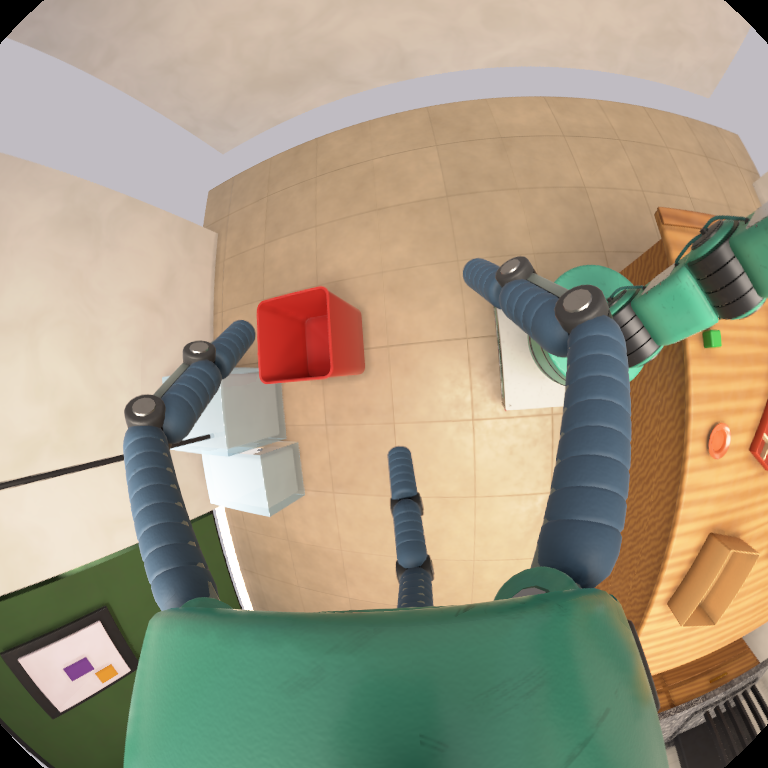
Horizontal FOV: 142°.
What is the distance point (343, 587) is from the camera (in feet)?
6.36

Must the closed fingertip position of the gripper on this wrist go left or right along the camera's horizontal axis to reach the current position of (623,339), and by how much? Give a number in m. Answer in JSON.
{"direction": "right", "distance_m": 0.063}

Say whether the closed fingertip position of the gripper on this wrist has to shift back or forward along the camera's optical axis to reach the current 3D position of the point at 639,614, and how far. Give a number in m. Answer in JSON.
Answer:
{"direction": "forward", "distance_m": 0.509}

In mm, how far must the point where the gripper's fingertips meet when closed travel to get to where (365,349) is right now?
1666

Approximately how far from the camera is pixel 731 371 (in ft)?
1.65

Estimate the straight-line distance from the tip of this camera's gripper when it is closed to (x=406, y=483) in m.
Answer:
0.07

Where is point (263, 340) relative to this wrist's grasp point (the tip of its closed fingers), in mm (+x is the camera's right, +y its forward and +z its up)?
(-631, 1374, 218)

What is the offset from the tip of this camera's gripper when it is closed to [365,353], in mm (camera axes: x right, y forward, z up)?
(-103, 1652, 168)

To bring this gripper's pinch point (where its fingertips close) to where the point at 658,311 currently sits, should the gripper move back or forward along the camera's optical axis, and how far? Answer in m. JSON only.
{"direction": "forward", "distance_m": 0.193}

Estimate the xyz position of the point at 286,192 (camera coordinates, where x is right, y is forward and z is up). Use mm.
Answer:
(-750, 1983, 1473)

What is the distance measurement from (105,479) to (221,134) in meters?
3.00

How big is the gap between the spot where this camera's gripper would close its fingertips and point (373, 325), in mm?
1666

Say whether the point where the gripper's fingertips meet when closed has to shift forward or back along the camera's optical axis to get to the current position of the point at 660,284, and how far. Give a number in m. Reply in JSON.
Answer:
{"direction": "forward", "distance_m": 0.168}

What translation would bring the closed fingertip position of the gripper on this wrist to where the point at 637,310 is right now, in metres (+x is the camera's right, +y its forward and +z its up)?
(0.463, 0.248, 0.120)

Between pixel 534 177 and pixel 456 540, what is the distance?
2284mm

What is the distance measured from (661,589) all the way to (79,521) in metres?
2.66

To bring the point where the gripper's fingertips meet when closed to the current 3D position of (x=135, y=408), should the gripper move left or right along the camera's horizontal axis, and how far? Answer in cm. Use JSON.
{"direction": "left", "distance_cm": 7.1}

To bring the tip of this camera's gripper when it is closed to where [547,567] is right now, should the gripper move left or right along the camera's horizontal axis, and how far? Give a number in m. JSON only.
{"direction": "right", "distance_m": 0.032}

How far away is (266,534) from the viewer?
2130 mm

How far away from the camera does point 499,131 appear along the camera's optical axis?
1483 millimetres
